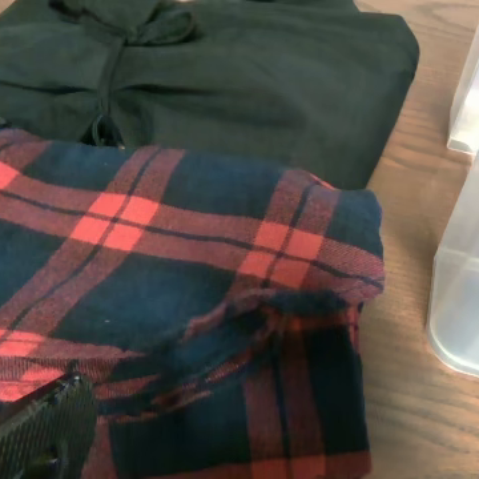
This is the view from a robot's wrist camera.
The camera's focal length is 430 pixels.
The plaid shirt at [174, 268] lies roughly 4.0 inches from the fingertips.
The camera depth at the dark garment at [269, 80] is 10.2 inches.
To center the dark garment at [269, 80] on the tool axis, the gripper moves 0.5 inches to the left and 1.7 inches up.
